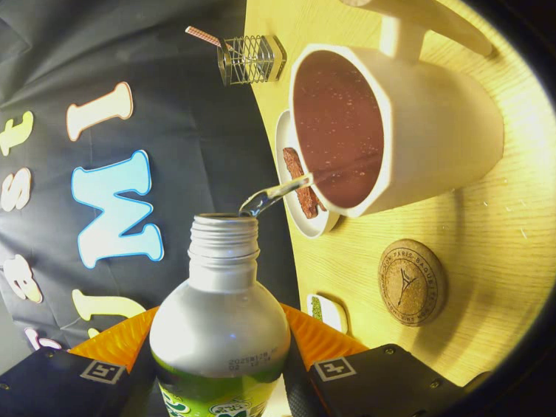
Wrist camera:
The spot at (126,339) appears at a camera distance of 0.08 m.
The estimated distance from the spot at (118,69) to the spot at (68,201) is 0.56 m.
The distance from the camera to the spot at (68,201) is 0.54 m.
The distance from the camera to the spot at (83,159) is 0.55 m.
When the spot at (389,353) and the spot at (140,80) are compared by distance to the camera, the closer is the spot at (389,353).
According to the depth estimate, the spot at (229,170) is 0.61 m from the camera.
